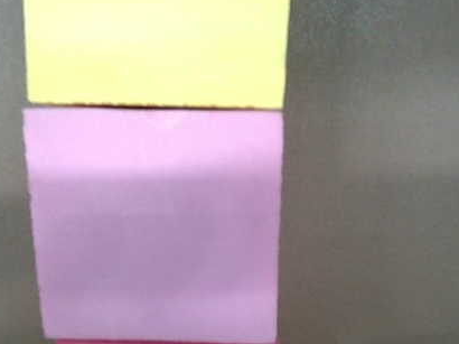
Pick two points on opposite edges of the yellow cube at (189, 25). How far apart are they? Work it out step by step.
Actual span ≈ 6.0 cm
Edge pixels: (25, 25), (288, 25)
Span in pixels = 288 − 25 = 263 px
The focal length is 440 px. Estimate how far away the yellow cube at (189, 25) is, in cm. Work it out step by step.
Depth = focal length × actual span / span in pixels = 440 × 6.0 / 263 = 10.0 cm
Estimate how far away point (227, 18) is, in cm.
9.8
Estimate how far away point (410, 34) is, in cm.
14.7
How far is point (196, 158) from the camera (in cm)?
10.6
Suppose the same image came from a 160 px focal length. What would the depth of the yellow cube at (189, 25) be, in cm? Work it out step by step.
Depth = focal length × actual span / span in pixels = 160 × 6.0 / 263 = 3.7 cm
